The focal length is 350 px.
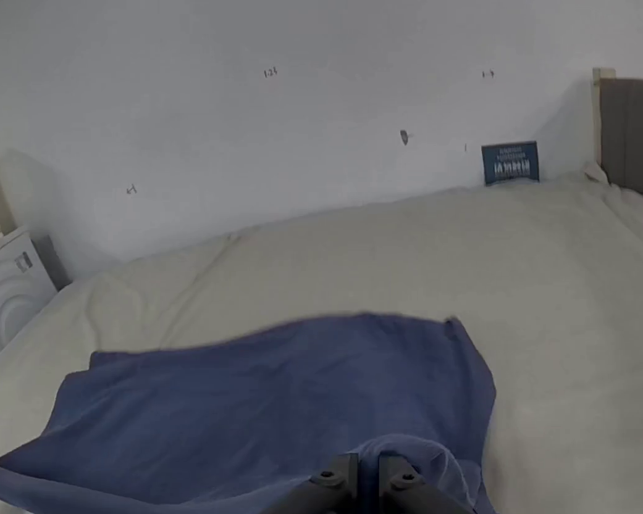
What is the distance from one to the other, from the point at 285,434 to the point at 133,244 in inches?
49.09

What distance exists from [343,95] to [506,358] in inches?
34.28

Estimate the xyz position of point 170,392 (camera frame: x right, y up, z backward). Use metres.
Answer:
(-0.212, -0.176, -0.431)

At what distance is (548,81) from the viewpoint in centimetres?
81.7

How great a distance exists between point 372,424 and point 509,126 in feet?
3.149

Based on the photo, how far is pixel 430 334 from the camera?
0.400 meters

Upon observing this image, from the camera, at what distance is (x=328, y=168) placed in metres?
1.064

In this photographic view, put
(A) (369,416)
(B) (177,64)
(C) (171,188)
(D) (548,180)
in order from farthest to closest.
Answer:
(C) (171,188) > (B) (177,64) > (D) (548,180) > (A) (369,416)

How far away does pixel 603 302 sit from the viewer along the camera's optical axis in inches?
13.78

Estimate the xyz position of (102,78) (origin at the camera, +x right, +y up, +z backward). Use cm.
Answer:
(-80.8, 67.5, -104.1)

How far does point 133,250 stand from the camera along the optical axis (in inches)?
52.18

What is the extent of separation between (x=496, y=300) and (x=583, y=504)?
0.295 meters

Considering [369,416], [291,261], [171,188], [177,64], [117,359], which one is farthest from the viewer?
[171,188]

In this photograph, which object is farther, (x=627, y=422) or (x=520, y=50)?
(x=520, y=50)

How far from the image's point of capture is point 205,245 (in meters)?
1.079

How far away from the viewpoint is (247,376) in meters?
0.428

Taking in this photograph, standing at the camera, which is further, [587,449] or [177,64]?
[177,64]

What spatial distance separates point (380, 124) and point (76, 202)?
125.2 cm

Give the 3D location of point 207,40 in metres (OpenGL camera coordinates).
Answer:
(-0.368, 0.683, -0.950)

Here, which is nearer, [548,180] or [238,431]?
[238,431]

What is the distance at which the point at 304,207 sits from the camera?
112.9 cm

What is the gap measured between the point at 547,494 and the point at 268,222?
3.571ft

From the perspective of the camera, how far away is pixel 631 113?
576 mm
